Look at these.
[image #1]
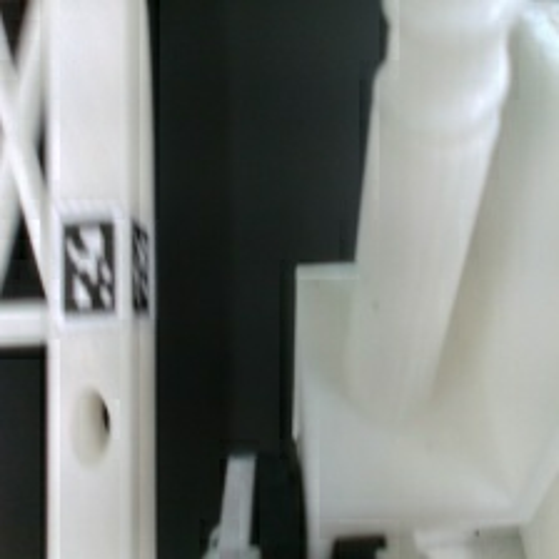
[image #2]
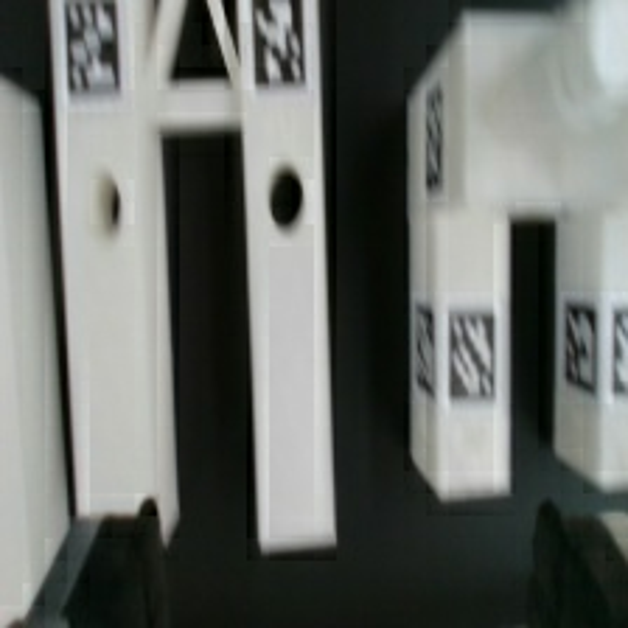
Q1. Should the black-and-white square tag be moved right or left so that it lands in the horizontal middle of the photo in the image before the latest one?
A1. right

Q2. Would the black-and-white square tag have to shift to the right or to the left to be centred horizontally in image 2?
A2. left

